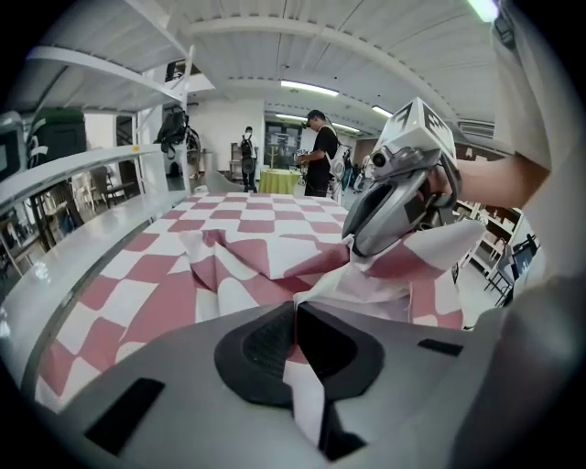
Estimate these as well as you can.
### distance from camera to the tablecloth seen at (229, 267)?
In this image, the depth of the tablecloth seen at (229, 267) is roughly 20.0 centimetres.

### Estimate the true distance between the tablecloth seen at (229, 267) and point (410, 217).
Point (410, 217) lies at a distance from the tablecloth seen at (229, 267) of about 23.5 centimetres.

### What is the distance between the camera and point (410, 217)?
Measured from the camera, point (410, 217) is 10.1 centimetres away.

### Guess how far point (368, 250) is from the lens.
Point (368, 250) sits 11.1 centimetres from the camera.

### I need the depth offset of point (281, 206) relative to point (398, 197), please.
From the viewpoint, point (281, 206) is farther than point (398, 197) by approximately 34.6 centimetres.

